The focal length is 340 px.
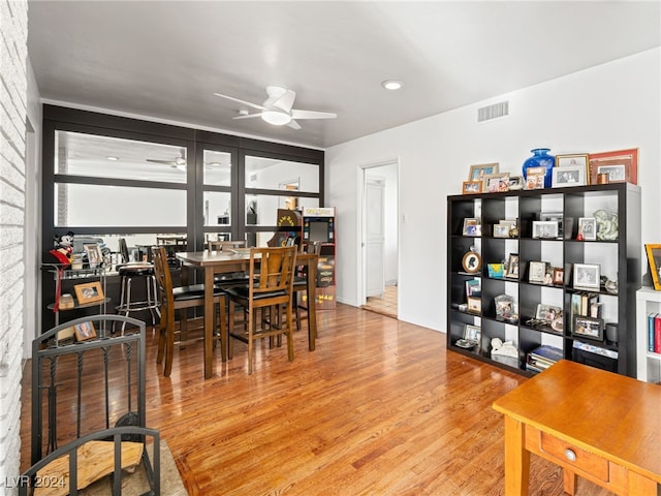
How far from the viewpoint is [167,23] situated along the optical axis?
7.34ft

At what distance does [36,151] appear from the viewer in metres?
3.24

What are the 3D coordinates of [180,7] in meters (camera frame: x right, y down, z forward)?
(-0.91, -1.46, 2.08)

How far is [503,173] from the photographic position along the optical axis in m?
3.34

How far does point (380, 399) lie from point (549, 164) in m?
2.30

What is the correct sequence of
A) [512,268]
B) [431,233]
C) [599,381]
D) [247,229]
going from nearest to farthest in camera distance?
[599,381], [512,268], [431,233], [247,229]

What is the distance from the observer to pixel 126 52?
2613 millimetres

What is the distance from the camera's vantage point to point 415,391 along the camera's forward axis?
256 cm

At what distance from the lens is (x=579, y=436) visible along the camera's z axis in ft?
3.88

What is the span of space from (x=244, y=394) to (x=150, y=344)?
164 cm

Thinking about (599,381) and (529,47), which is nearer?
(599,381)

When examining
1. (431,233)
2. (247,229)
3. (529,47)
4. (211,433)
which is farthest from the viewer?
(247,229)

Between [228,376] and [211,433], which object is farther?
[228,376]

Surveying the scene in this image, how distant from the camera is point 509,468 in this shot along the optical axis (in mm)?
1362

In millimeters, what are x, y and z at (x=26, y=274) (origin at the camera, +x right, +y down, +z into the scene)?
(-2811, 243, 3168)

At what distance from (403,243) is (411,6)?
9.09ft

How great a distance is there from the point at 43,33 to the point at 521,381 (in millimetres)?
4337

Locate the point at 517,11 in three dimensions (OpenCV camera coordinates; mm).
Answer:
(1149, -1447, 2102)

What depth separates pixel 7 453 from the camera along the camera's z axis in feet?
3.35

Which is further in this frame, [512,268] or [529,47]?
[512,268]

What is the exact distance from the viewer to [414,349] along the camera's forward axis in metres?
3.43

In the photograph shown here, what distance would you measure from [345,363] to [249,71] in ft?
8.75

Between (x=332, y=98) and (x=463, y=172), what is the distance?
1.61 metres
